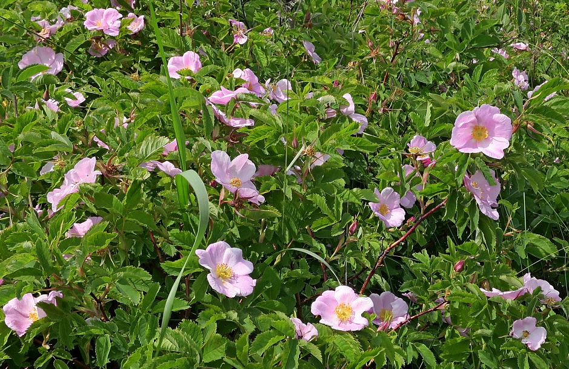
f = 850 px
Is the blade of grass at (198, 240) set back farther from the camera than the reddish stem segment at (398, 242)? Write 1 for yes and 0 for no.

0

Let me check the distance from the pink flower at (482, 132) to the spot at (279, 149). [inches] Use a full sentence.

Going straight from the pink flower at (482, 132) to the spot at (279, 149) covers 7.7 inches.

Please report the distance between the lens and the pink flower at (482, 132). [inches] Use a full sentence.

In camera coordinates, the pink flower at (482, 132) has a depth of 31.7 inches.

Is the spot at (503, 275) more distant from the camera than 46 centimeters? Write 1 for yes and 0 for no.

1

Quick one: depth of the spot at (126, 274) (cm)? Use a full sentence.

The z-distance from the camera to the spot at (126, 274) is 71.2 centimeters.

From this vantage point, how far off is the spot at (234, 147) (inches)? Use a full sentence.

The estimated depth of the spot at (234, 147) from the camera is 33.8 inches.

